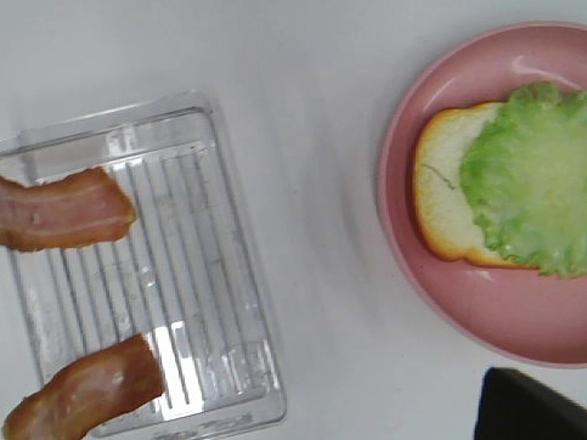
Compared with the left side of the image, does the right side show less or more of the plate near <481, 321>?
More
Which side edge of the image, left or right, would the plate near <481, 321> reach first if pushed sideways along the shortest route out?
Right
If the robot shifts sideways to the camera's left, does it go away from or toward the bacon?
Toward
